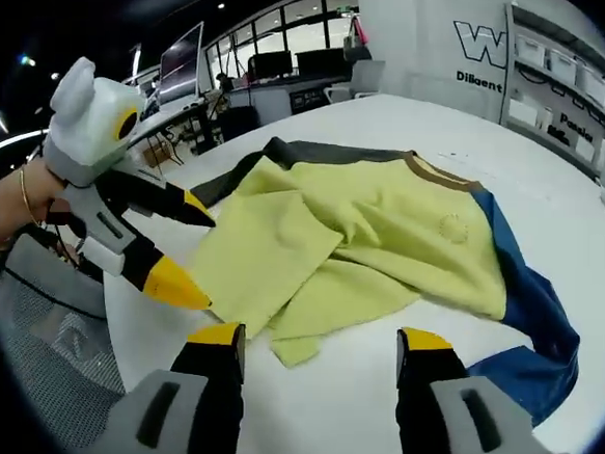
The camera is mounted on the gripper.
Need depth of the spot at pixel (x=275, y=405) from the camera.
110 millimetres.
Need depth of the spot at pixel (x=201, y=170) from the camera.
409 millimetres.
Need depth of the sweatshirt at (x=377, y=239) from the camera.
197 millimetres.
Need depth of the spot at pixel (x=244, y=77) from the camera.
2590 millimetres.
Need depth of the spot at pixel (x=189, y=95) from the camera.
468 millimetres.
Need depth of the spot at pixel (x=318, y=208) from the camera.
213 millimetres.
